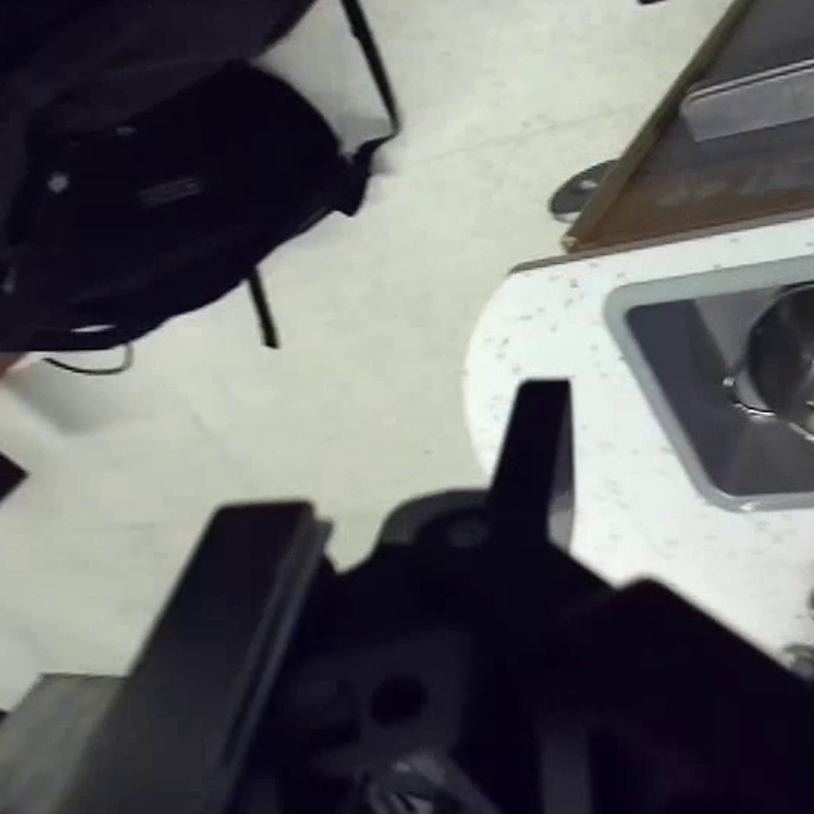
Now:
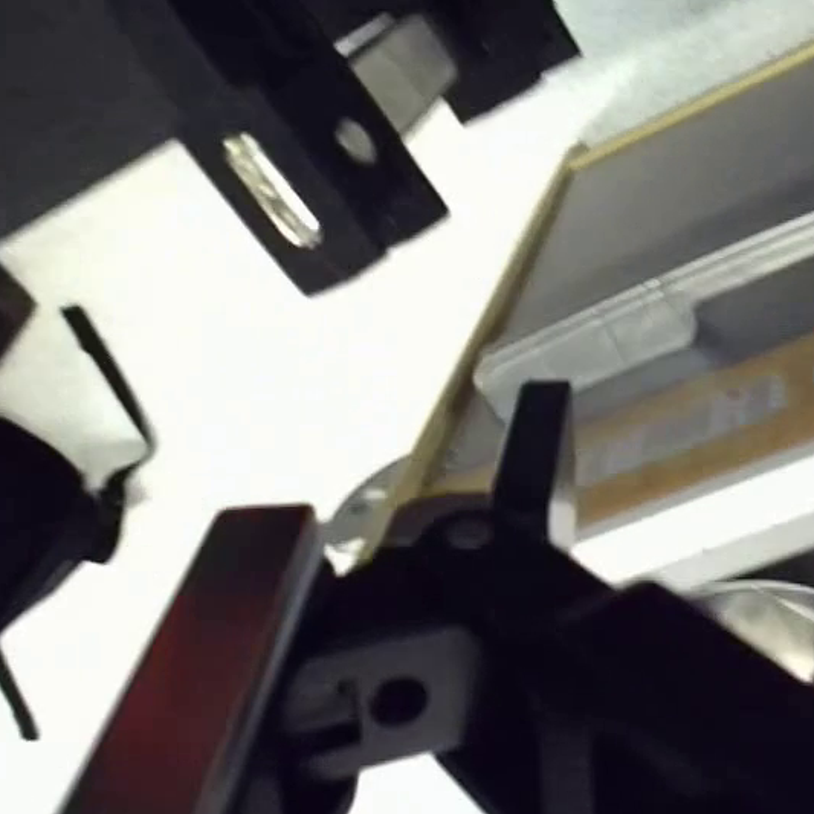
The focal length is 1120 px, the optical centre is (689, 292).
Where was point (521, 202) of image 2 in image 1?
out of view
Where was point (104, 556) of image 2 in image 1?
[350, 210]
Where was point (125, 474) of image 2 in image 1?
[373, 146]
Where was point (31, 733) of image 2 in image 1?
[272, 342]
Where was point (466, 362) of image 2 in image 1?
[675, 93]
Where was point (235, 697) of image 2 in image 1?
on the gripper
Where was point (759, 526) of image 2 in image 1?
out of view
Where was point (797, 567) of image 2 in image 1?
out of view
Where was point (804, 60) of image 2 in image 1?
out of view
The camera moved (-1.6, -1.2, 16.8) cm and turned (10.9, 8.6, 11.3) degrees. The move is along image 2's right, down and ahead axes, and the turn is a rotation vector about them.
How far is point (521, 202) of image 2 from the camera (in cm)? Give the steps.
Same point in image 1: out of view, so can't triangulate
Estimated depth ≈ 104.2 cm
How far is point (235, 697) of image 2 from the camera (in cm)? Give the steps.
Same point in image 1: it moves with the camera, so can't triangulate
Estimated depth ≈ 8.9 cm
